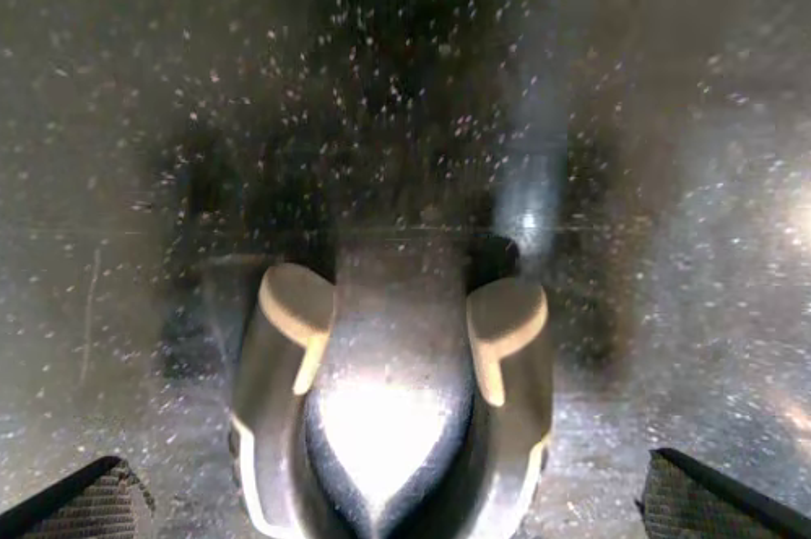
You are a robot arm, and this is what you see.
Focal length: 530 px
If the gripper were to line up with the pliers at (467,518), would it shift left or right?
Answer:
right
